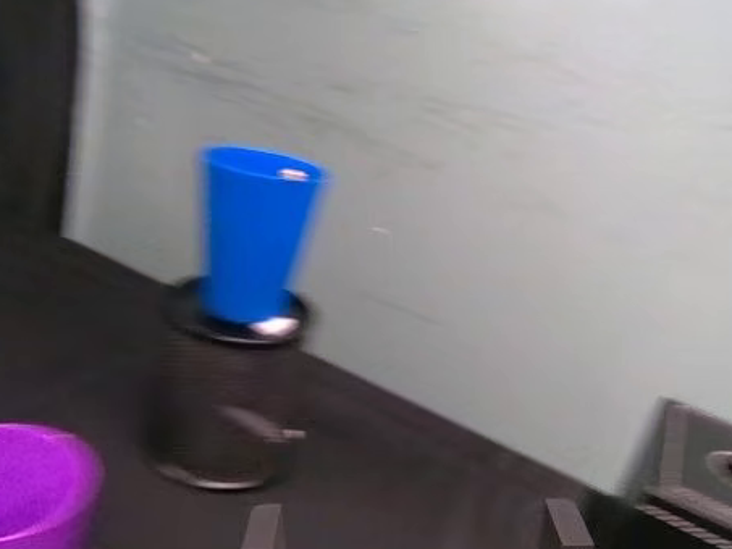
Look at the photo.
Looking at this photo, is the surface at (411,207) or the surface at (143,480) farther from where the picture was taken?
The surface at (411,207).

I need to know which of the surface at (367,54) and the surface at (656,436) is farther from the camera.
The surface at (367,54).

Depth reading at the surface at (278,20)? A rough figure will do. Spell it out.
Eighty-two centimetres.

Camera distance of the surface at (488,70)? A rough figure will do. Spell it out.
Seventy-two centimetres.

